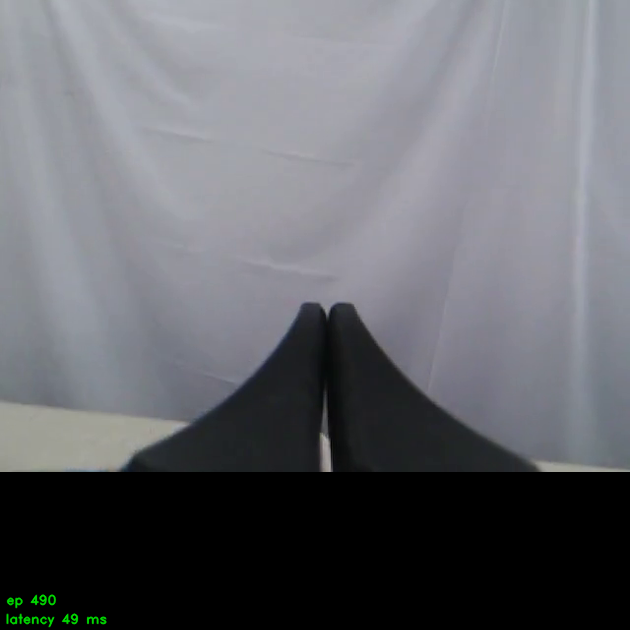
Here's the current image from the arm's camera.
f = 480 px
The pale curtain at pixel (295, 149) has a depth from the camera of 95.3 centimeters.
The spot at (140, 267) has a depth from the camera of 103.4 centimeters.
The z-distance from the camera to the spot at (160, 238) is 101.3 centimeters.
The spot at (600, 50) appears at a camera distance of 78.5 centimeters.
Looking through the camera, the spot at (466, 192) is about 91.3 centimeters away.
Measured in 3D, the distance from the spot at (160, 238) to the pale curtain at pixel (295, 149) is 34.0 centimeters.
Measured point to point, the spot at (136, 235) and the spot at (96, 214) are 9.1 centimeters apart.
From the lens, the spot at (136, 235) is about 101.5 centimeters away.
